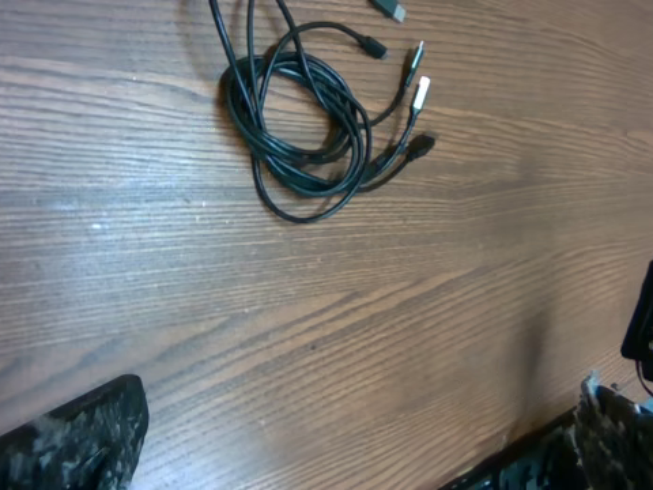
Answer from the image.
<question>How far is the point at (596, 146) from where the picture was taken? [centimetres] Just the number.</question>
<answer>58.6</answer>
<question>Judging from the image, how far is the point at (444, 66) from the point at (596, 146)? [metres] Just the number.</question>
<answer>0.306</answer>
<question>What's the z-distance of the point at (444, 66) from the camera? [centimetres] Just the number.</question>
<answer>43.3</answer>
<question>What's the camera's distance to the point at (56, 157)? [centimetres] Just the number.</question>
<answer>26.8</answer>
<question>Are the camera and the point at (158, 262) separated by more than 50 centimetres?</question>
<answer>no</answer>
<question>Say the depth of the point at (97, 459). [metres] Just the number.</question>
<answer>0.084</answer>
